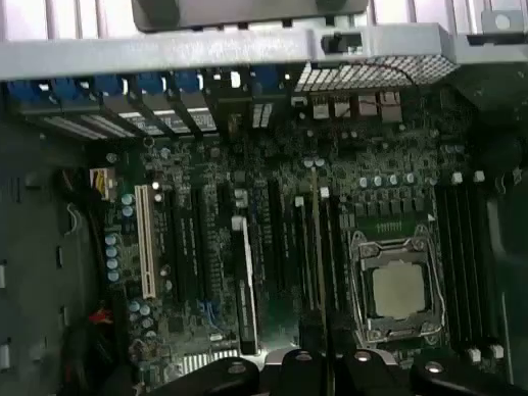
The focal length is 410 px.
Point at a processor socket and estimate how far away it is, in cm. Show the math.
Position in the image: (395, 290)
Endpoints: (394, 240), (400, 338)
Size in the image = sqrt((400 - 394)**2 + (338 - 240)**2) = 98 px
Actual size ~ 8.1 cm
Distance = focal length * actual size / size in the image = 410 * 8.1 / 98 = 33.9 cm
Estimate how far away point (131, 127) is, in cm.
27.8
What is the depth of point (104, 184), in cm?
29.3
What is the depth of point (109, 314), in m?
0.287
